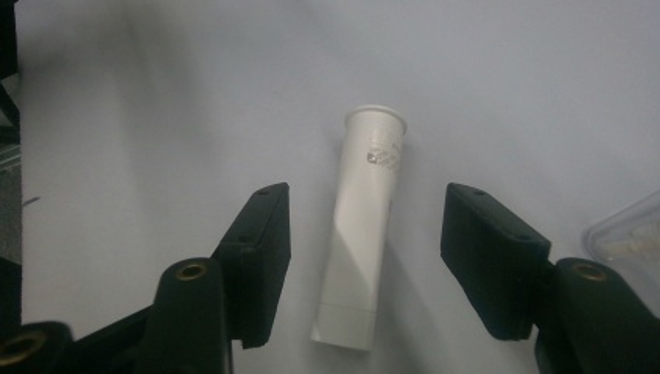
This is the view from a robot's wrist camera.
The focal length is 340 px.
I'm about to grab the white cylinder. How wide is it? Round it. Looks like 2 centimeters.
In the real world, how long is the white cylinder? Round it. I'd guess 9 centimeters.
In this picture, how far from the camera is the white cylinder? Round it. Looks like 11 centimeters.
